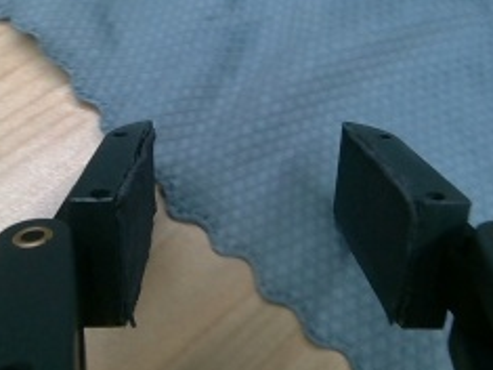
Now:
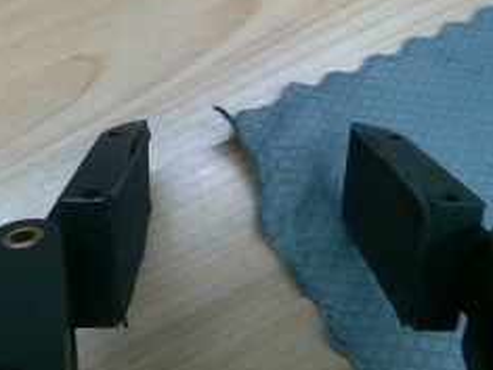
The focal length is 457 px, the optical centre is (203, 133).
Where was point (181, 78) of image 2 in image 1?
out of view
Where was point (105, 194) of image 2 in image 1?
on the gripper
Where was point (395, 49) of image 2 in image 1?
out of view
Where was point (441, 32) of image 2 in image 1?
out of view
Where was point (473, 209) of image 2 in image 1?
on the gripper
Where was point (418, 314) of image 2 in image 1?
on the gripper
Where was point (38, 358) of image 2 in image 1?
on the gripper
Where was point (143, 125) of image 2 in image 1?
on the gripper
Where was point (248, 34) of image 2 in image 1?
out of view
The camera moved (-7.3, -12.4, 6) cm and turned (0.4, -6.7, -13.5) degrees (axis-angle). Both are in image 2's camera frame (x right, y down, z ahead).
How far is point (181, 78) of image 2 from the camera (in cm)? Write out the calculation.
In image 1: out of view, so can't triangulate
Estimated depth ≈ 12.6 cm
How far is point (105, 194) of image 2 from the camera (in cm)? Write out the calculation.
In image 1: it moves with the camera, so can't triangulate
Estimated depth ≈ 6.9 cm
